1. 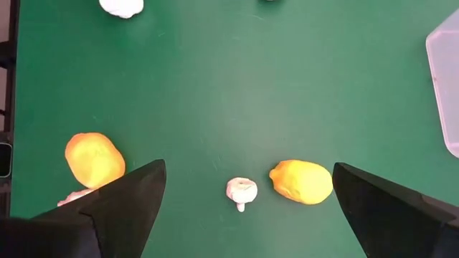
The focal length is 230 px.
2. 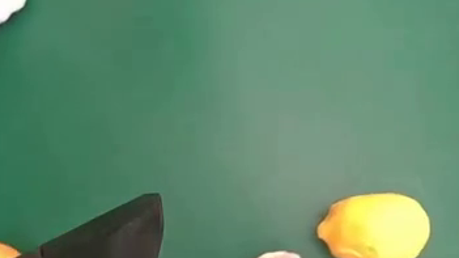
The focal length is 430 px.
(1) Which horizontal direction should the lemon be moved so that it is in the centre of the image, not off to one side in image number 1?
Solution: left
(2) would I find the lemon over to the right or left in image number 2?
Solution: right
